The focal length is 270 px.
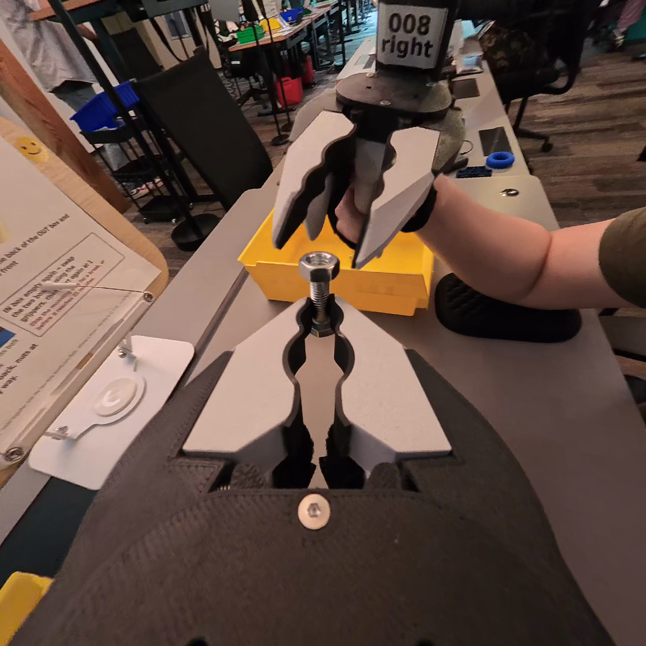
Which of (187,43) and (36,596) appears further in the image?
(187,43)

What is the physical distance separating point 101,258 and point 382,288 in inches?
14.05

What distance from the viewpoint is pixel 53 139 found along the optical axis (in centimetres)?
207.0

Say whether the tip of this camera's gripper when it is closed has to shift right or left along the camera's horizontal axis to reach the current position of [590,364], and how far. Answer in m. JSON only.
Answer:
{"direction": "right", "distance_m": 0.338}

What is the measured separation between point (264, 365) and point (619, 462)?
39.6cm

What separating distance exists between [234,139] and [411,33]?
1051 millimetres

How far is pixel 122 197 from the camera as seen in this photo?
2.575 m

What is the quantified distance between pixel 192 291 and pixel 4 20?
271.0 centimetres

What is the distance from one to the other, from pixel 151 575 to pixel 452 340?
414 mm

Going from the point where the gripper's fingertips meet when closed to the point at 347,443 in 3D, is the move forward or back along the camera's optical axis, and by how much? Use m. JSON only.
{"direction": "back", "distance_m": 0.080}

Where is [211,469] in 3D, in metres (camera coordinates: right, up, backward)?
(-0.025, -0.033, -0.061)

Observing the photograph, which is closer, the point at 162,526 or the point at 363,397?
the point at 162,526

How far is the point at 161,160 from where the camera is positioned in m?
2.123

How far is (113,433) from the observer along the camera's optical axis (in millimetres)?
385

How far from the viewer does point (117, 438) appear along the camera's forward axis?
1.248 feet

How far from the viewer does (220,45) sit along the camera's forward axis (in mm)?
3271

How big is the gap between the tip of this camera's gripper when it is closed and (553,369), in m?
0.361

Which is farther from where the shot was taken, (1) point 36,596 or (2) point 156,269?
(2) point 156,269

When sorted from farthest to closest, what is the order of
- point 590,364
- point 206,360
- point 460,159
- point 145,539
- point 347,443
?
1. point 460,159
2. point 206,360
3. point 590,364
4. point 347,443
5. point 145,539

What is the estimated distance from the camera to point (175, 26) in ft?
10.164

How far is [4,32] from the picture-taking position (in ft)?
8.067

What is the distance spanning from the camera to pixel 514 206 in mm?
563

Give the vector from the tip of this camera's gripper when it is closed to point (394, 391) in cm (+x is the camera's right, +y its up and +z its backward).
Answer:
(2.2, -3.4, 7.3)

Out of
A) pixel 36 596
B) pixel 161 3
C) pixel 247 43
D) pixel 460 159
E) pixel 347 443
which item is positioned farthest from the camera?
pixel 247 43

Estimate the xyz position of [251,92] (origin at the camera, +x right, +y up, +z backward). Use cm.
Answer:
(-104.5, 339.1, -397.9)

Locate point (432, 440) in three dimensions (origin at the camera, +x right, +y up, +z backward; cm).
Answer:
(2.7, -2.9, -6.6)

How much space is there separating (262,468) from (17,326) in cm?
33.7
